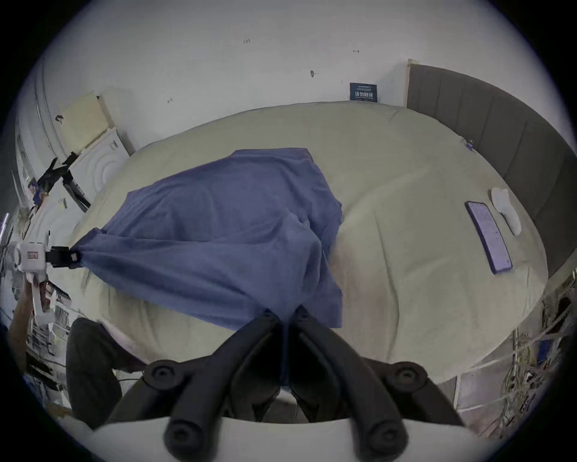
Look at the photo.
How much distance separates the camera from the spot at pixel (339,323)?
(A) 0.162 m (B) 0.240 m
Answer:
A
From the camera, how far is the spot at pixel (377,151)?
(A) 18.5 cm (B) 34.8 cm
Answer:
B
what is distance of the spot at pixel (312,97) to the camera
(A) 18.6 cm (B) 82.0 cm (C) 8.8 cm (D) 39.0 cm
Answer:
B
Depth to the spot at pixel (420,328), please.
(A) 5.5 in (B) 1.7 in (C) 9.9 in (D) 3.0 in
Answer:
A
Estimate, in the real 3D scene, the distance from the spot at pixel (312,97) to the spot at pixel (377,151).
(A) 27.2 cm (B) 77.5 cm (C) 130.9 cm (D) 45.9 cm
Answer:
B
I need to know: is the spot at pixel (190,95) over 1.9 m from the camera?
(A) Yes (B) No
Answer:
B
